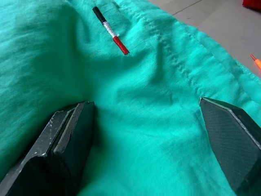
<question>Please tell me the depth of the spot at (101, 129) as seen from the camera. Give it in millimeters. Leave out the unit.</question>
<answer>91</answer>
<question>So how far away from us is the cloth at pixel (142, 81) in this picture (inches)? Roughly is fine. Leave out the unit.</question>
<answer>4</answer>
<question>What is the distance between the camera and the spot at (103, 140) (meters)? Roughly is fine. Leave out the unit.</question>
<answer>0.09</answer>
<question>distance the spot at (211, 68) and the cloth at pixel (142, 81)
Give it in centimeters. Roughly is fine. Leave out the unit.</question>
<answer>5</answer>
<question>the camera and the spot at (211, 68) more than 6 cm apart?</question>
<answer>yes</answer>
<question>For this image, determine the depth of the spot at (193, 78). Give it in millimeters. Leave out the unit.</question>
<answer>112</answer>
